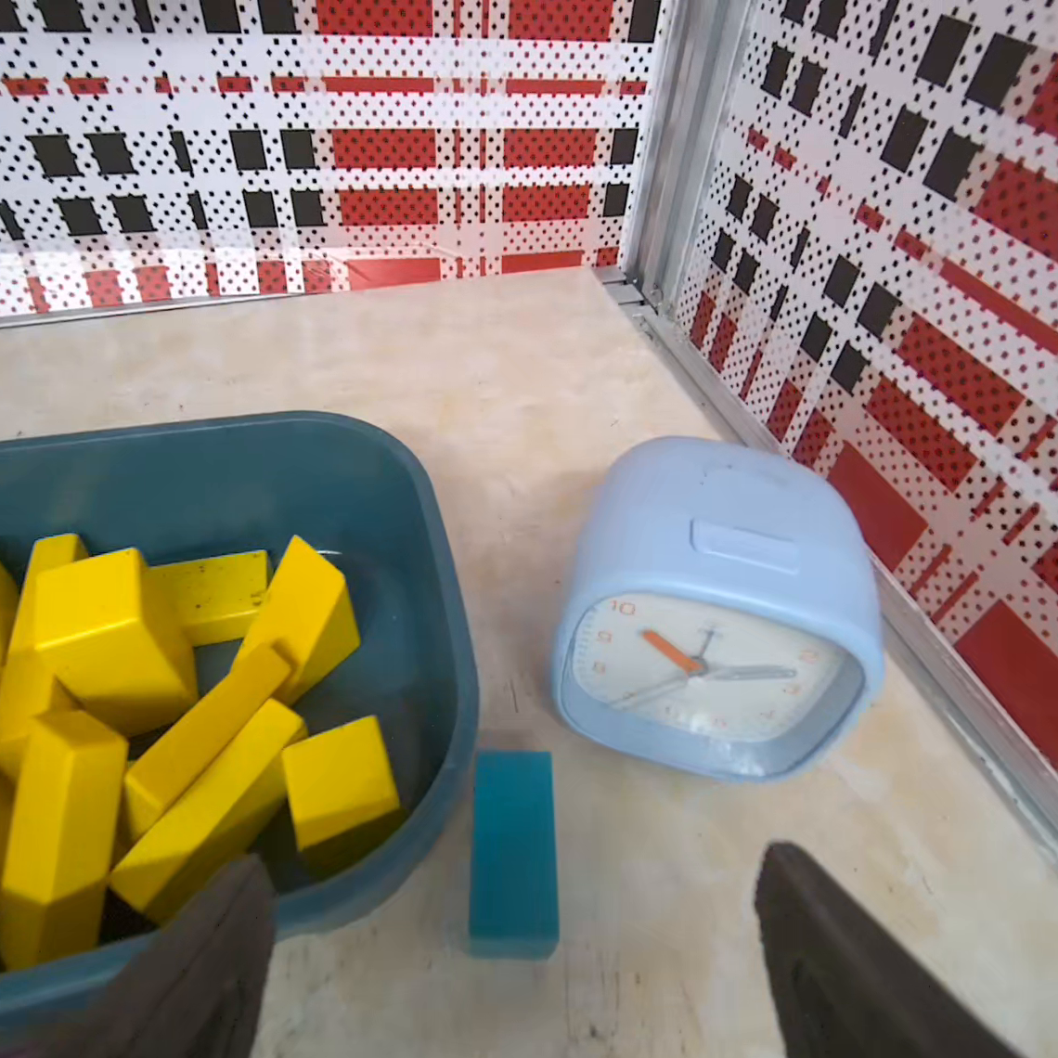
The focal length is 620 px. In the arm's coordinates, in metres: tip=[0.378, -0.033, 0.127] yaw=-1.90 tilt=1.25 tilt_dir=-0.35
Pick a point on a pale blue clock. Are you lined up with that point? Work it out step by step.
Pale blue clock: pixel (716, 651)
Going straight down, the gripper lands at: (488, 1044)
Offset right in the picture ≈ 0.066 m
Offset up in the picture ≈ 0.083 m
Picture right, in the arm's axes = (cos(yaw), sin(yaw)) = (cos(-1.90), sin(-1.90)) = (-0.323, -0.946)
Picture up, in the arm's axes = (-sin(yaw), cos(yaw)) = (0.946, -0.323)
Move = offset right × picture right + offset up × picture up = 0.066 × (-0.323, -0.946) + 0.083 × (0.946, -0.323) = (0.057, -0.089) m
New position = tip + move = (0.378, -0.033) + (0.057, -0.089) = (0.435, -0.122) m
Length of the move = √(0.057² + (-0.089)²) = 0.106 m
Lined up (within 0.02 m)? 0.106 ≥ 0.02, so no
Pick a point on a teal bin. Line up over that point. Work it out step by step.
Teal bin: pixel (196, 489)
Going straight down, the gripper lands at: (488, 1044)
Offset right in the picture ≈ -0.118 m
Offset up in the picture ≈ 0.151 m
Picture right, in the arm's axes = (cos(yaw), sin(yaw)) = (cos(-1.90), sin(-1.90)) = (-0.323, -0.946)
Picture up, in the arm's axes = (-sin(yaw), cos(yaw)) = (0.946, -0.323)
Move = offset right × picture right + offset up × picture up = -0.118 × (-0.323, -0.946) + 0.151 × (0.946, -0.323) = (0.181, 0.063) m
New position = tip + move = (0.378, -0.033) + (0.181, 0.063) = (0.559, 0.030) m
Length of the move = √(0.181² + 0.063²) = 0.192 m
Lined up before the move (within 0.02 m)? 0.192 ≥ 0.02, so no
